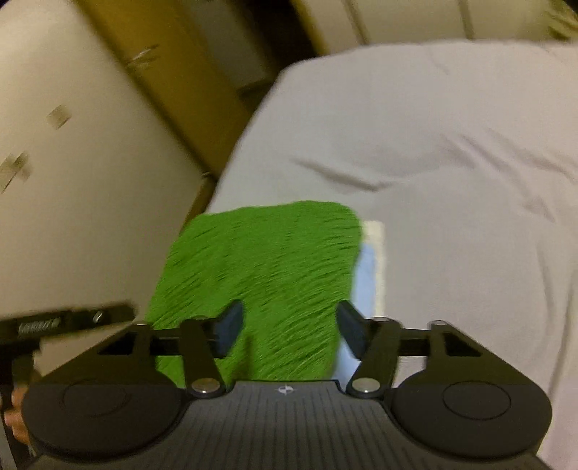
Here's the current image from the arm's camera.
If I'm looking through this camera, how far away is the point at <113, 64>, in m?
About 0.872m
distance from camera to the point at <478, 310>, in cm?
About 23.0cm
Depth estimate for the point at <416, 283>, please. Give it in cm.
About 28.1cm
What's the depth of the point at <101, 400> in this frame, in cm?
About 4.3cm
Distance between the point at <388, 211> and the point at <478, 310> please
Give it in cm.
About 17.4cm
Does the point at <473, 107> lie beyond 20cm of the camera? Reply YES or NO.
YES
